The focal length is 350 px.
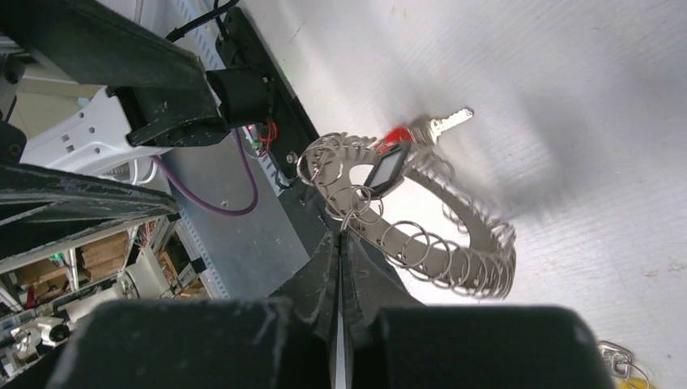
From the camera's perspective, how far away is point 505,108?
8.88 inches

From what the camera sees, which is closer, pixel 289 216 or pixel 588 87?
pixel 588 87

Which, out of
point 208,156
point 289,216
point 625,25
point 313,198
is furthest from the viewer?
point 208,156

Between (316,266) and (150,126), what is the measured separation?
0.269 m

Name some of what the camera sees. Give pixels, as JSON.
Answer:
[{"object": "keyring", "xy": [441, 255]}]

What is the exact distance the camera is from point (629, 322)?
8.48 inches

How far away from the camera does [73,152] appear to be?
31.9 cm

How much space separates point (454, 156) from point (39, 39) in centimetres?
24.0

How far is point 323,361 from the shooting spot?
50mm

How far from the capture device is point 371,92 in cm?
29.7

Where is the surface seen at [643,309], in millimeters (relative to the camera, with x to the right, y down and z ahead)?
(186, 73, 208)

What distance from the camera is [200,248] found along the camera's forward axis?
2.367 feet

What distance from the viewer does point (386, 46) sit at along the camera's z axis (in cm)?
27.4

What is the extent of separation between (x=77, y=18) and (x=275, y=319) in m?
0.166

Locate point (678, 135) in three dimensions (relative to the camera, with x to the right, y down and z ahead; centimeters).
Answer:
(17.2, -2.8, 17.4)

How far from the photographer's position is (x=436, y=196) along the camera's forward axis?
276 millimetres

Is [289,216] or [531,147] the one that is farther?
[289,216]

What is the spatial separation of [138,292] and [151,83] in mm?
907
